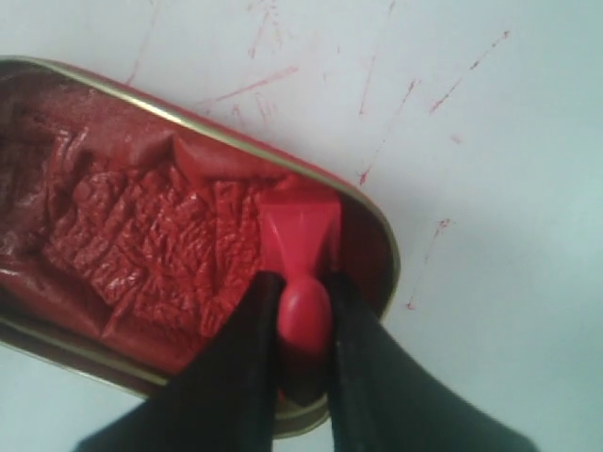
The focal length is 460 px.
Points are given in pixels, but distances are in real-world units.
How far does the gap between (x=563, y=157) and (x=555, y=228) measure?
0.095ft

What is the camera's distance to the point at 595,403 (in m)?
0.22

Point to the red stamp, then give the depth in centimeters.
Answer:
(300,236), 11.1 centimeters

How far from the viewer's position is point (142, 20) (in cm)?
14.6

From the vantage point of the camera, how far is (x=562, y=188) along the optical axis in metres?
0.18

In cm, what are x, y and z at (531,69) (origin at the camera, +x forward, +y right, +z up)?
(17.1, 8.5, 5.0)

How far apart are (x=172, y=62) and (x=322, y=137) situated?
0.06 metres

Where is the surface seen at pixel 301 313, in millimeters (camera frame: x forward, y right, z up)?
(98, 0, -23)

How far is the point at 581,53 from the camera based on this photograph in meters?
0.17

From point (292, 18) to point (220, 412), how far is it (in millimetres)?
125

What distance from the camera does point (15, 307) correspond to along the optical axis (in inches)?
5.86

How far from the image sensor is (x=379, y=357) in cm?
8.1

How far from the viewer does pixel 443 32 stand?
0.532 ft

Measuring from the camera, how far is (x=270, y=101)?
0.520 feet

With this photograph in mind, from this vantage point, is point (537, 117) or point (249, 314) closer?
point (249, 314)

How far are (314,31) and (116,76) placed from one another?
6.6 centimetres

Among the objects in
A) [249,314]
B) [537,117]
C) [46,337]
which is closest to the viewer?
[249,314]

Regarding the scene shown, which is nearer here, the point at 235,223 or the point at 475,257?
the point at 235,223
